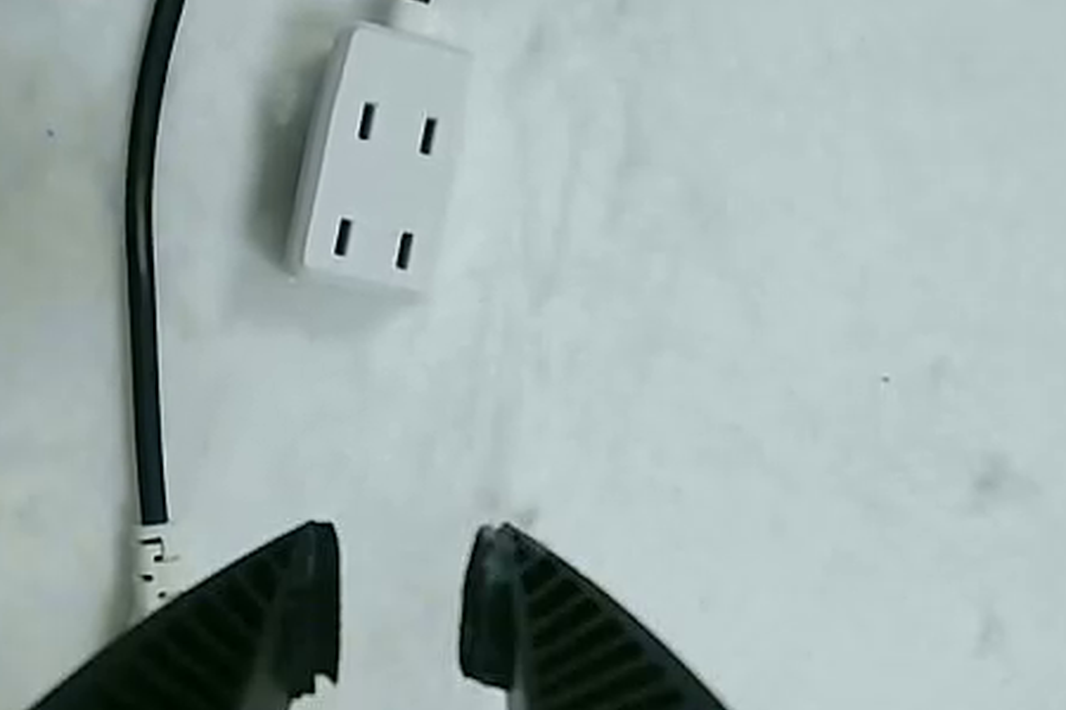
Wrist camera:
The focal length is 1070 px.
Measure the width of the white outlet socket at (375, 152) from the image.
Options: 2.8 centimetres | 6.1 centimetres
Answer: 2.8 centimetres
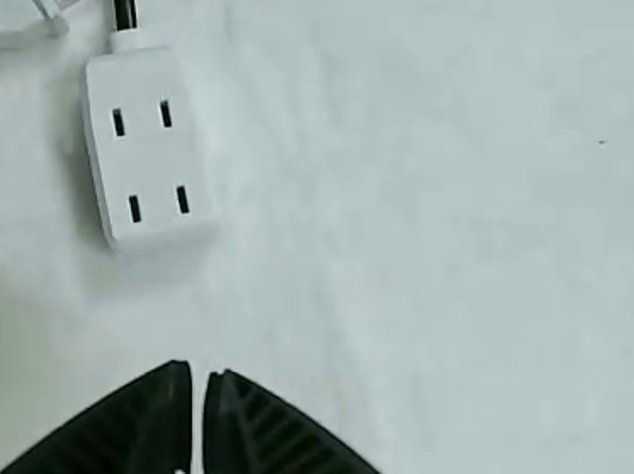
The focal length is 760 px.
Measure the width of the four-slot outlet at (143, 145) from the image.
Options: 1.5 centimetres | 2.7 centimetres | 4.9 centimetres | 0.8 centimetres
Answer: 2.7 centimetres
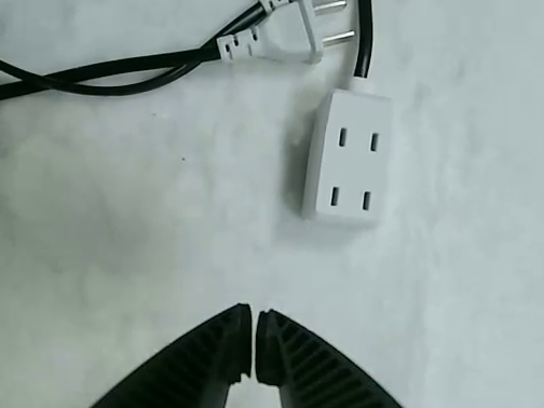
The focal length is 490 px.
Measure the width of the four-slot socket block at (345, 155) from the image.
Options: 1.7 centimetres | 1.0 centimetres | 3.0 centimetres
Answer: 3.0 centimetres
